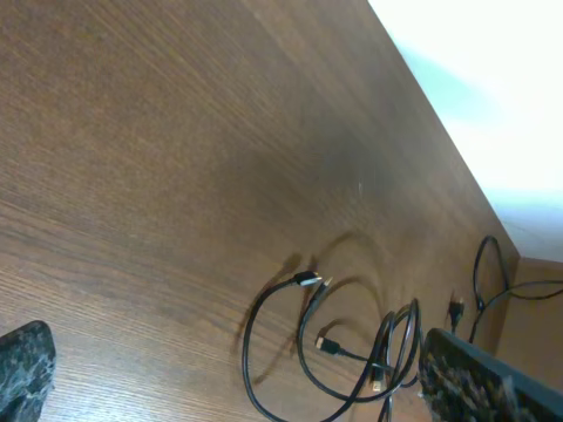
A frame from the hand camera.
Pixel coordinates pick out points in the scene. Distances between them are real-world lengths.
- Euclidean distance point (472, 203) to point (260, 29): 0.566 m.
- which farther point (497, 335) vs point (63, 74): Point (497, 335).
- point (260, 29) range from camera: 0.357 m.
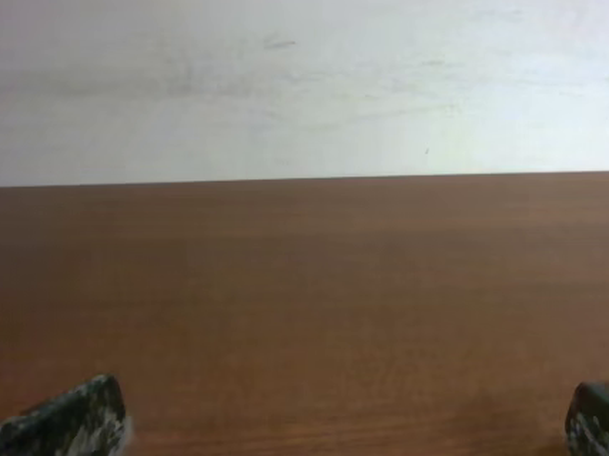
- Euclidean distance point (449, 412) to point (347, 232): 0.243 m.
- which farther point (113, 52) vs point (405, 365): Point (113, 52).
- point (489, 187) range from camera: 0.576 m.
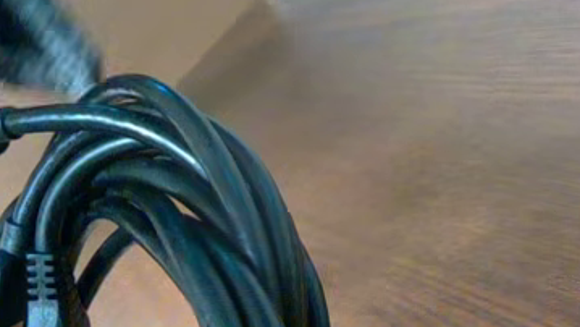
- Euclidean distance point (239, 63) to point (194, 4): 0.224 m.
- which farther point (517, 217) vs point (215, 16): Point (215, 16).
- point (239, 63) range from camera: 0.790 m.
